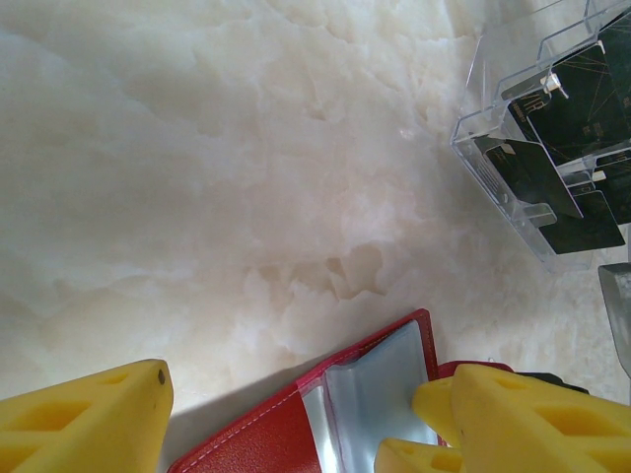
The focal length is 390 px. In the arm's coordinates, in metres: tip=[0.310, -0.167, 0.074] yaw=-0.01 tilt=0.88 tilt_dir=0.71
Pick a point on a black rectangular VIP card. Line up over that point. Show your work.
Black rectangular VIP card: at (577, 117)
Where the gripper would land: (198, 344)
Gap right in the picture: about 0.228 m
Gap up in the picture: about 0.126 m
Picture right, in the arm's axes = (cos(yaw), sin(yaw)) = (cos(-0.01), sin(-0.01)) = (1.000, -0.010)
Picture up, in the arm's axes = (-sin(yaw), cos(yaw)) = (0.010, 1.000)
Move = gap right * picture right + gap up * picture up = 0.228 * (1.000, -0.010) + 0.126 * (0.010, 1.000) = (0.229, 0.124) m
New position = tip + move = (0.310, -0.167) + (0.229, 0.124) = (0.539, -0.043) m
Distance to move = sqrt(0.229^2 + 0.124^2) = 0.260 m
Lined up already (within 0.02 m)? 0.260 >= 0.02, so no
